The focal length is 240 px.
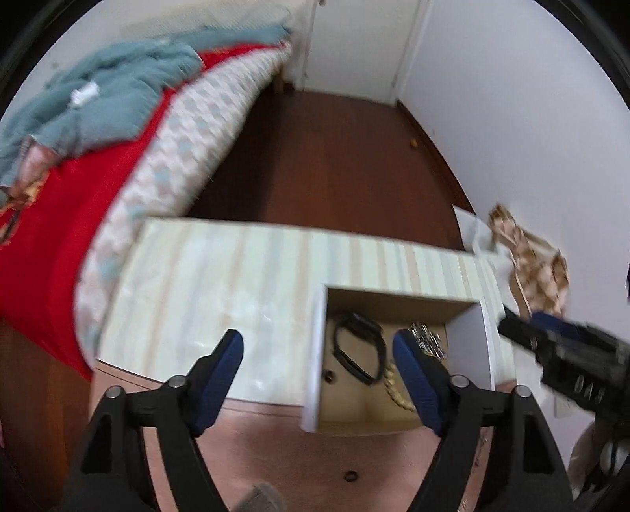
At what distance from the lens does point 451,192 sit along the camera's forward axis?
3.934 ft

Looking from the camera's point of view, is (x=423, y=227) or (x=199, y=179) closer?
(x=199, y=179)

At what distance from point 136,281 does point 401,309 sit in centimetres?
31.5

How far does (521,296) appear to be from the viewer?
1.950ft

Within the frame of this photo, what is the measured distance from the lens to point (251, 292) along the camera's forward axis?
26.4 cm

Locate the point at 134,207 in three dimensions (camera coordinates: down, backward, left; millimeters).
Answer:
(-86, -267, 264)

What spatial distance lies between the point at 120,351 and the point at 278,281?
215 mm

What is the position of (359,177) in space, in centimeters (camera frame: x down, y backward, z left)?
(-43.9, -111.2, -20.8)

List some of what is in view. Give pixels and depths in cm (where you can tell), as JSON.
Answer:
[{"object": "small dark ring", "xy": [328, 376]}, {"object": "open cardboard box", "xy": [315, 355], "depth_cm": 17.2}, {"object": "black watch", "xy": [356, 345], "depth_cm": 25.0}, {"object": "wooden bead bracelet", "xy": [393, 391]}, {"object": "silver chain bracelet", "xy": [427, 339]}]

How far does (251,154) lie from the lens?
3.597ft

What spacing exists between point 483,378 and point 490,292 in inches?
7.44

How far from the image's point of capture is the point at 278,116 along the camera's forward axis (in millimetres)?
1355

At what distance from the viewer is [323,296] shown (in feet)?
0.645

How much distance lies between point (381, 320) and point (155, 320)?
0.259 meters

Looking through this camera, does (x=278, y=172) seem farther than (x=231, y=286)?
Yes

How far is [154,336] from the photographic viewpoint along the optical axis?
21.7cm

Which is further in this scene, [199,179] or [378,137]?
[378,137]

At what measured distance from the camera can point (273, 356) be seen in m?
0.233
